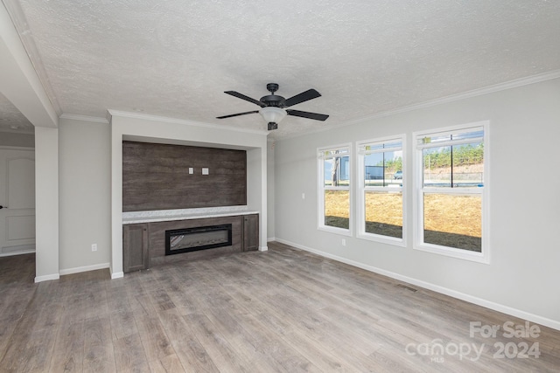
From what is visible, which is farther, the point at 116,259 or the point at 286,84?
the point at 116,259

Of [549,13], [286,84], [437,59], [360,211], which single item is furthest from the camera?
[360,211]

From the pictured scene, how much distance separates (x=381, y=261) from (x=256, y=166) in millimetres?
3166

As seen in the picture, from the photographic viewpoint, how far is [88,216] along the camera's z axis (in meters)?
4.57

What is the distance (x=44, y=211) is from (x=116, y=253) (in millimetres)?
1240

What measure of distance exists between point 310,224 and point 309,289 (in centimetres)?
214

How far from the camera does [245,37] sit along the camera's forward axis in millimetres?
2090

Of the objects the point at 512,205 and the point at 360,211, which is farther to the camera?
the point at 360,211

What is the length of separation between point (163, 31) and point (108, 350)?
272 centimetres

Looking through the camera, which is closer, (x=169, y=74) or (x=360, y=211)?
(x=169, y=74)

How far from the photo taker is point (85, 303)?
3312 mm

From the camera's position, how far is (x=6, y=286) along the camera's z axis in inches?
152

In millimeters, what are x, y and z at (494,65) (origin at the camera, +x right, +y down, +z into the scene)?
(2057, -1165, 2580)

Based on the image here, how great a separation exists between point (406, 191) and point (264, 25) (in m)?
3.18

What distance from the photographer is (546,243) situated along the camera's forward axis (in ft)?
9.23

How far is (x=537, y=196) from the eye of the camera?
9.40 feet

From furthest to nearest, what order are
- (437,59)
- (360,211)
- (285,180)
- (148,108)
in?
(285,180) > (360,211) > (148,108) > (437,59)

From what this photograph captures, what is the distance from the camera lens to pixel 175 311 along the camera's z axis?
3.11 meters

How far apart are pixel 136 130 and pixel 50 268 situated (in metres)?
2.50

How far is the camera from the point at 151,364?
220 cm

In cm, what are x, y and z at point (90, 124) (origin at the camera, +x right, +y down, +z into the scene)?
(-319, -105, 454)

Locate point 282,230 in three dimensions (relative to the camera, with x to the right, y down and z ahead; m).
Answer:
(0.05, 1.07, 6.62)

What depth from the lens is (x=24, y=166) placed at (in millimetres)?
5504
